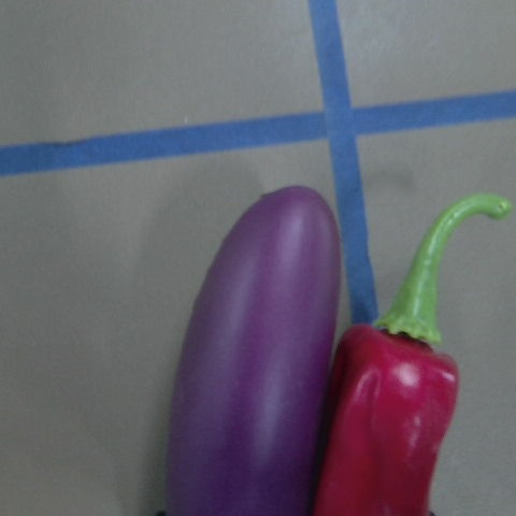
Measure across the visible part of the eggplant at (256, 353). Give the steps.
Actual span ≈ 4.1 cm
Edges: (183, 344), (328, 363)
Apparent span = √((328 - 183)² + (363 - 344)²) = 146 px
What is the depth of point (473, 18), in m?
0.179
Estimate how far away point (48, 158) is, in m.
0.170
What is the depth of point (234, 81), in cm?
17.5
